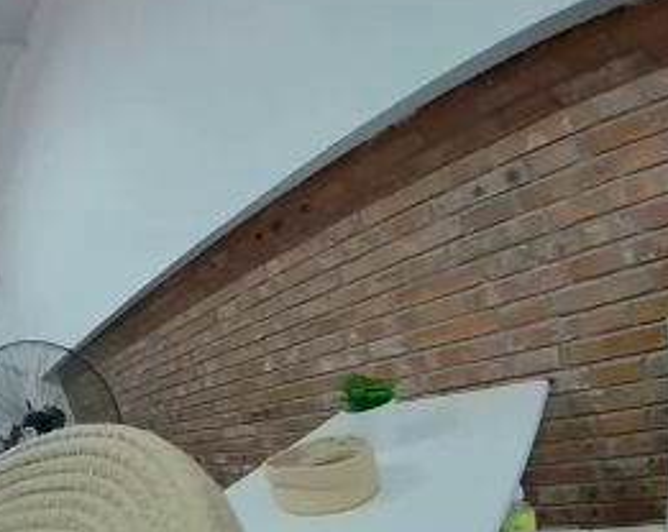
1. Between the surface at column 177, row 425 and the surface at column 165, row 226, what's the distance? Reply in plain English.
Straight-line distance, the surface at column 177, row 425 to the surface at column 165, row 226: 98 centimeters.
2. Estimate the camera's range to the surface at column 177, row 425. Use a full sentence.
The camera depth at the surface at column 177, row 425 is 165 centimeters.
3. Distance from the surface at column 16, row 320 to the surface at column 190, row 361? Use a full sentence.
A straight line from the surface at column 190, row 361 to the surface at column 16, row 320 would be 208 centimeters long.
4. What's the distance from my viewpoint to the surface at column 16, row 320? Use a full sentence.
The distance from the camera to the surface at column 16, row 320 is 242 centimeters.
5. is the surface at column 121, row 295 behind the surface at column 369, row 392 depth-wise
Yes.
